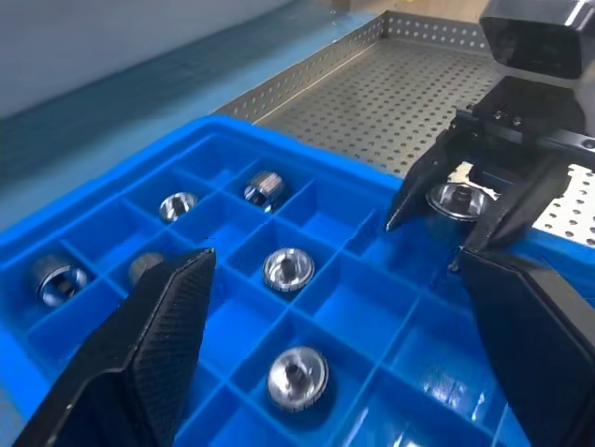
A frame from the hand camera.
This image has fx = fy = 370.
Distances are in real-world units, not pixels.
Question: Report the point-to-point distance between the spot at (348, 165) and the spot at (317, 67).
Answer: ~0.300 m

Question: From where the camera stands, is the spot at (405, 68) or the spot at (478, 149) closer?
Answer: the spot at (478, 149)

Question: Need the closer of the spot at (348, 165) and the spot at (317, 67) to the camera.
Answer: the spot at (348, 165)

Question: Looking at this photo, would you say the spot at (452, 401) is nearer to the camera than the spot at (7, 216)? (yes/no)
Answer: yes

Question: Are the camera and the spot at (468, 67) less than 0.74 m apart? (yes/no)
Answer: yes

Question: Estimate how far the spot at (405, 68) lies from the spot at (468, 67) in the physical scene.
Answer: ~0.085 m

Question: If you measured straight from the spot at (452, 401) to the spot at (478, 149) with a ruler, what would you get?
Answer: ~0.139 m

